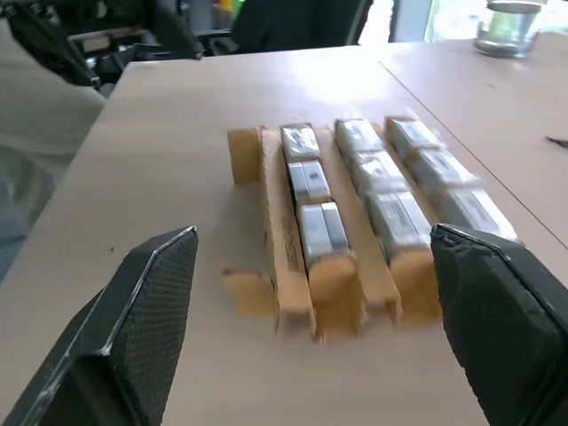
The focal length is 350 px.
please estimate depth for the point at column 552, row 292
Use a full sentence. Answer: The camera sees the point at column 552, row 292 at a depth of 61 mm.
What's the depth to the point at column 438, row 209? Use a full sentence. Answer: Relative to the camera, the point at column 438, row 209 sits at a depth of 216 mm.
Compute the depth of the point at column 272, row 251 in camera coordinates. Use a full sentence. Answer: In camera coordinates, the point at column 272, row 251 has a depth of 193 mm.
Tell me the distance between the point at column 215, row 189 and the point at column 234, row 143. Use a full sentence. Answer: The 3D distance between the point at column 215, row 189 and the point at column 234, row 143 comes to 49 mm.
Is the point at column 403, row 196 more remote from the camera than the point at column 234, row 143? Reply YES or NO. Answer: NO.
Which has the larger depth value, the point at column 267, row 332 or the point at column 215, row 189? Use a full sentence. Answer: Between the point at column 267, row 332 and the point at column 215, row 189, the more distant from the lens is the point at column 215, row 189.
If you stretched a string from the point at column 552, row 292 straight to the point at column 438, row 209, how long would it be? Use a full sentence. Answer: The estimated distance from the point at column 438, row 209 to the point at column 552, row 292 is 164 mm.
